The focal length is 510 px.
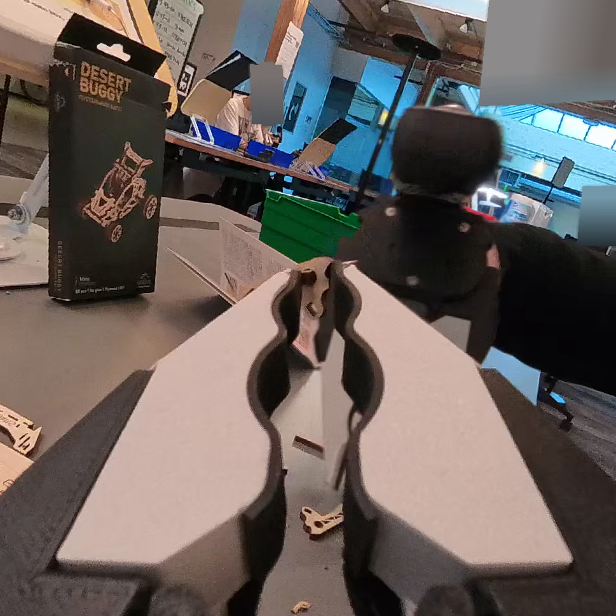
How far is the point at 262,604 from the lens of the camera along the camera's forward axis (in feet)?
0.650

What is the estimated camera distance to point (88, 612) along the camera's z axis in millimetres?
57

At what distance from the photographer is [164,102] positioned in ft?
1.443

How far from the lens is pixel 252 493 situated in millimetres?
71

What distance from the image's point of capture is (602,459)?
249.6cm

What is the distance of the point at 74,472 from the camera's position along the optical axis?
7.4cm
